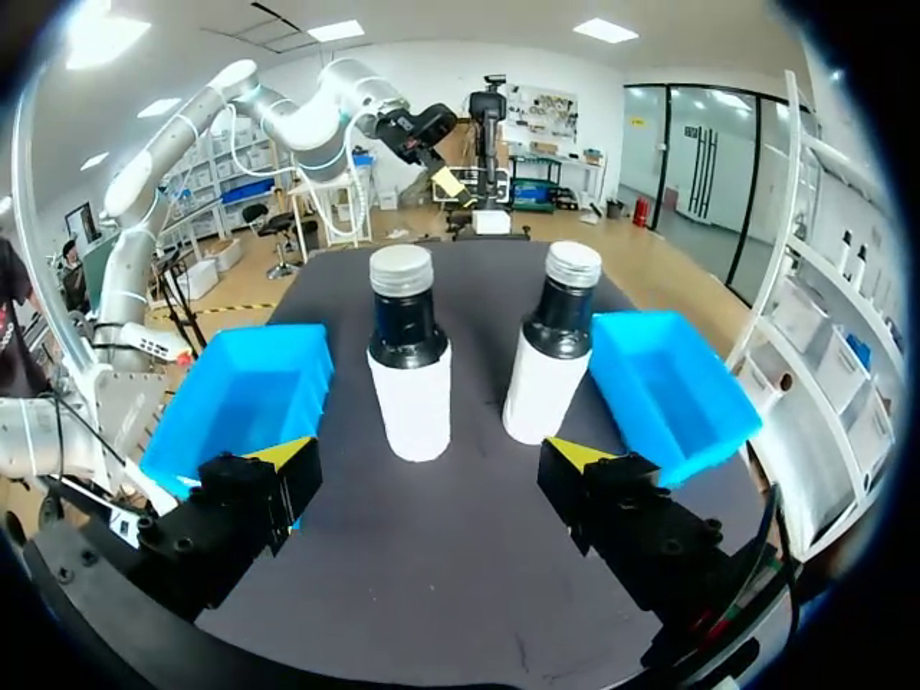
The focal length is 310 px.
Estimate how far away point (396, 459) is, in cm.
28.2
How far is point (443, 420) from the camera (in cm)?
26.2
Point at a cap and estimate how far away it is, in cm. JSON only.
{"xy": [400, 269], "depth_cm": 17.1}
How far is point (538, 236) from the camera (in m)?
2.928
